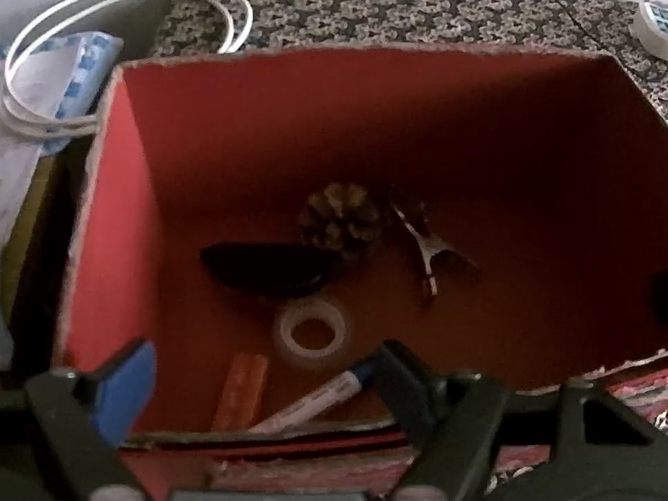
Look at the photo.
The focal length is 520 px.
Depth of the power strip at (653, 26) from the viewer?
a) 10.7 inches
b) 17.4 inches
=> b
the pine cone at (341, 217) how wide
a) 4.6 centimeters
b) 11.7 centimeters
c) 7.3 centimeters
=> a
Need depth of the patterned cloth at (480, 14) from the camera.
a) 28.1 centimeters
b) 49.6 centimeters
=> b
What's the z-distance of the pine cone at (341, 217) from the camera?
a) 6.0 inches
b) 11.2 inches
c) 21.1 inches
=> b
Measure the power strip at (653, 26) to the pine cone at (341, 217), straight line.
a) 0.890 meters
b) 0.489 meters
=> b
